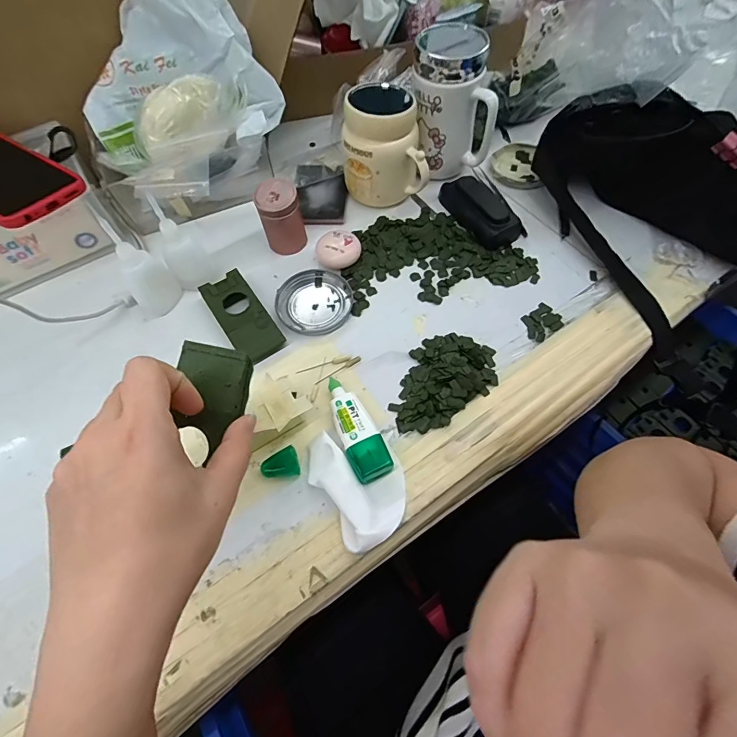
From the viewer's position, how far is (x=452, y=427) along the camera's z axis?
353 millimetres

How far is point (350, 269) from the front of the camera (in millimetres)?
438

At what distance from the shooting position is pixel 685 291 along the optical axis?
0.412m

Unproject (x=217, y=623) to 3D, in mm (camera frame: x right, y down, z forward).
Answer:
(-110, 186, 298)

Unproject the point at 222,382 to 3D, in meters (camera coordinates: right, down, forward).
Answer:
(-0.091, 0.009, 0.252)

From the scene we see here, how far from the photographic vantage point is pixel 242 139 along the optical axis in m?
0.440

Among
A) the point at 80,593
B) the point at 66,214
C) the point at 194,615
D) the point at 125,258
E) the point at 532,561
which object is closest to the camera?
the point at 532,561

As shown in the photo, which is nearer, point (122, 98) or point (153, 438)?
point (153, 438)

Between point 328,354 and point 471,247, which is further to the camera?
point 471,247

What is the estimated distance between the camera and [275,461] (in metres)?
0.340

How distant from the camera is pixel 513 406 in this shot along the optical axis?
0.356m

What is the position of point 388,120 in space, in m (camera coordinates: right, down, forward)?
(0.021, -0.253, 0.402)

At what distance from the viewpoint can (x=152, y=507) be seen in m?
0.174

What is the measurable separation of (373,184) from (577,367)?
0.963ft

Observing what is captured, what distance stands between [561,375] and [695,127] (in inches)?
10.47

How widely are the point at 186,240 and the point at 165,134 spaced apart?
0.117 metres

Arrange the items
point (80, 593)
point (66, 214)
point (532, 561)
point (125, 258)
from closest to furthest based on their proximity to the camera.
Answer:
point (532, 561) → point (80, 593) → point (125, 258) → point (66, 214)

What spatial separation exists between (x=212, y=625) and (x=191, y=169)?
1.385ft

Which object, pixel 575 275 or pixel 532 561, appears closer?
pixel 532 561

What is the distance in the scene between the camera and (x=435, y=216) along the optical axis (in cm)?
47.8

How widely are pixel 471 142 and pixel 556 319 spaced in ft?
0.818

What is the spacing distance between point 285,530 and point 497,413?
0.203 meters

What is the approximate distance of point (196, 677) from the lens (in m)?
0.284
